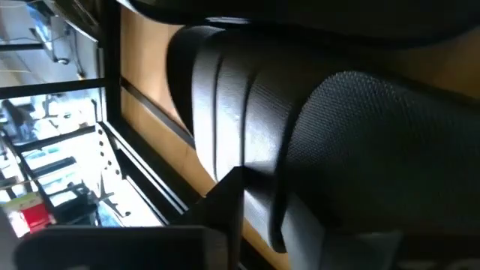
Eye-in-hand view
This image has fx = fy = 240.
**Next target the textured strap at 375,135: what gripper-frame move gets the fingertips there in centimetres?**
Along the gripper's own axes, the textured strap at 375,135 is offset from the fingertips by 3.7 cm to the right, 2.7 cm up and 1.7 cm back.

